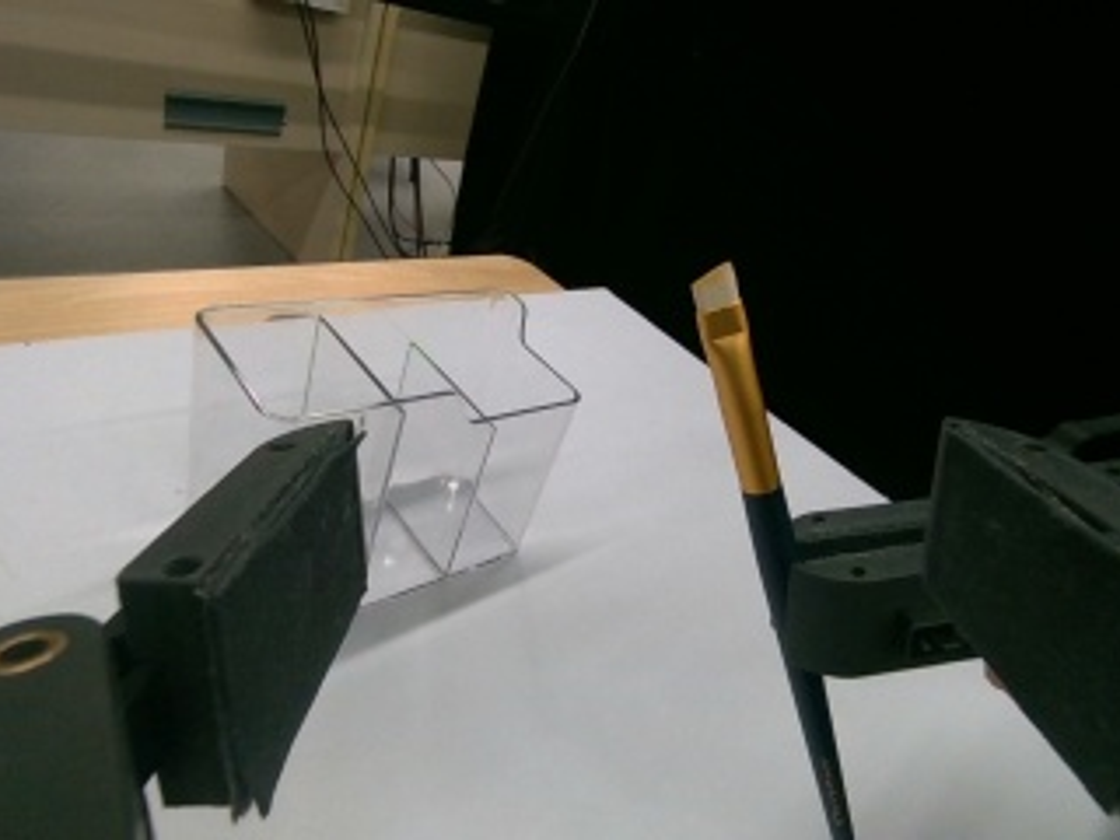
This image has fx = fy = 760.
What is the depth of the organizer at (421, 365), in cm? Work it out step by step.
Physical size ≈ 11.2 cm
Edge pixels: (377, 300), (392, 593)
Size in pixels = √((392 - 377)² + (593 - 300)²) = 293 px
Distance from the camera = focal length · physical size / size in pixels = 760 · 11.2 / 293 = 29.1 cm
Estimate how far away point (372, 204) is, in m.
1.67
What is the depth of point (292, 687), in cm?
7.5
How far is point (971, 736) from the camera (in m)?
0.33
